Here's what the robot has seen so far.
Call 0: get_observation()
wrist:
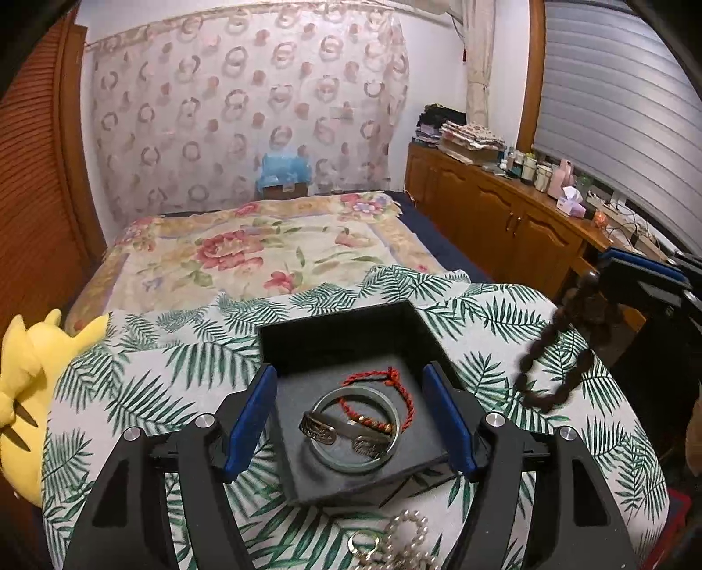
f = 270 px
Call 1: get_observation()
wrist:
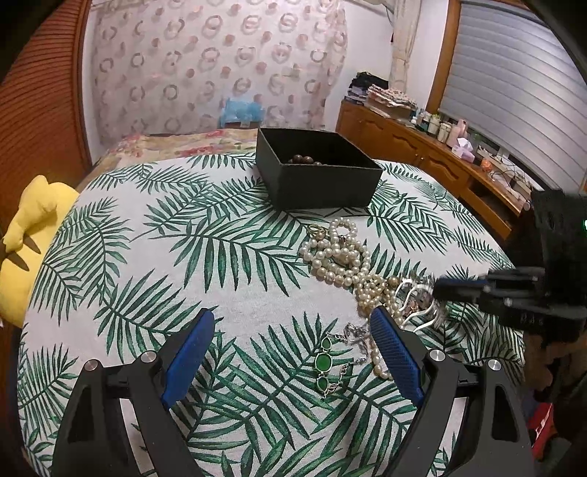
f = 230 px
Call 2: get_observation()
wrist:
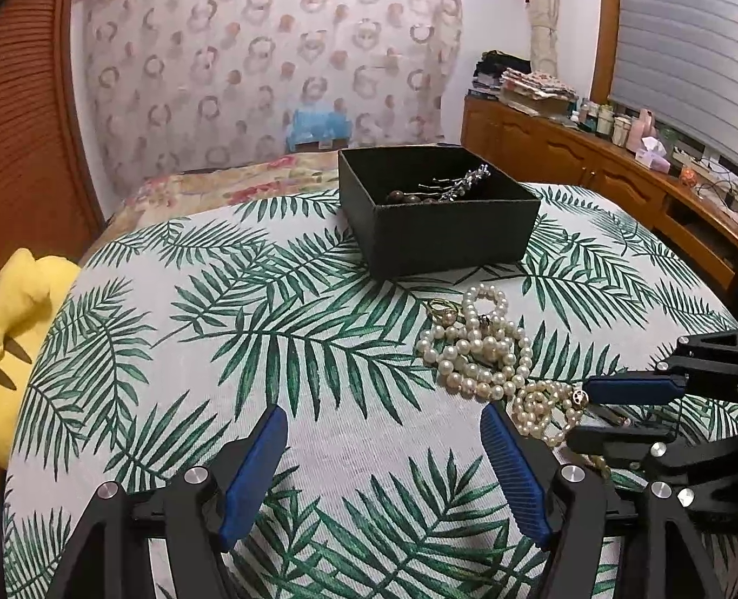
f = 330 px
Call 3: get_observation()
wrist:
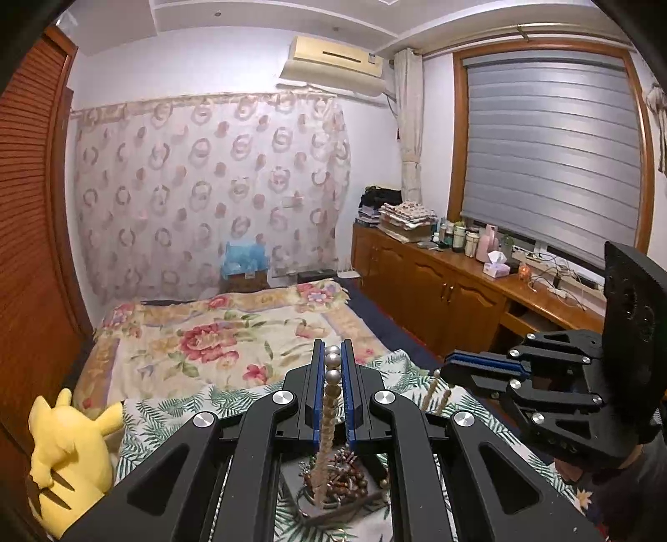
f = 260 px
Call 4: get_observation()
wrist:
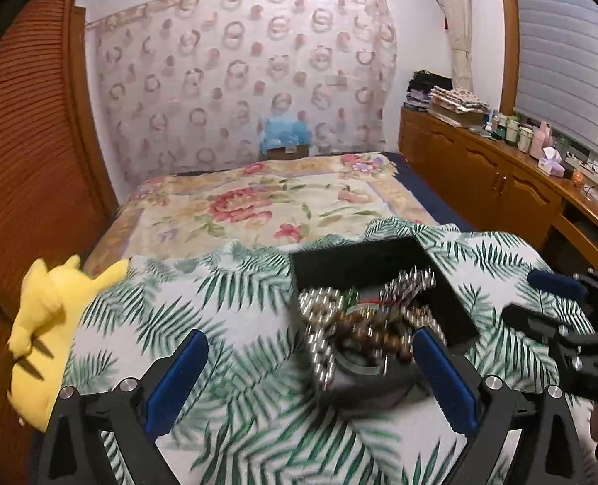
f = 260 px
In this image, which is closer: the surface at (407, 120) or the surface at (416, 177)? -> the surface at (416, 177)
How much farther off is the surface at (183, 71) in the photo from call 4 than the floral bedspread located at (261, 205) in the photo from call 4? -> ~40.8 centimeters
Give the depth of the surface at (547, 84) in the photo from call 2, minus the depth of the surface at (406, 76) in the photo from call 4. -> -36.6 centimeters
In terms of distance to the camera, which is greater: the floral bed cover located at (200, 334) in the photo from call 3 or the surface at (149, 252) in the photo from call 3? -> the surface at (149, 252) in the photo from call 3
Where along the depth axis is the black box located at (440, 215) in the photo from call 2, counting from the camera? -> ~20.3 centimeters
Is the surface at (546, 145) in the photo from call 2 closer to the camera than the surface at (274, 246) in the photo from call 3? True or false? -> true
